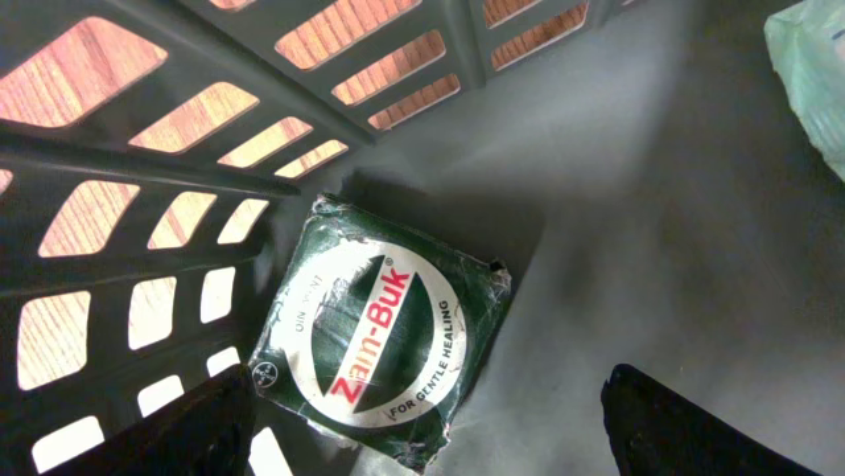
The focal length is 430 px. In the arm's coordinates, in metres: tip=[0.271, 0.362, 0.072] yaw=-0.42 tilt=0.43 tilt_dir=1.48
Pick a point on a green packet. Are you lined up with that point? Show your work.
Green packet: pixel (388, 310)
Where the gripper would land: (438, 345)
Gap right in the picture ≈ -0.015 m
Gap up in the picture ≈ 0.011 m
Picture right, in the arm's axes = (cos(yaw), sin(yaw)) = (cos(-0.42), sin(-0.42)) = (0.913, -0.408)
Picture up, in the arm's axes = (-sin(yaw), cos(yaw)) = (0.408, 0.913)
Move = gap right · picture right + gap up · picture up = -0.015 · (0.913, -0.408) + 0.011 · (0.408, 0.913) = (-0.009, 0.016) m
New position = tip + move = (0.271, 0.362) + (-0.009, 0.016) = (0.262, 0.378) m
Distance to move = √((-0.009)² + 0.016²) = 0.018 m
Lined up (within 0.02 m)? 0.018 < 0.02, so yes
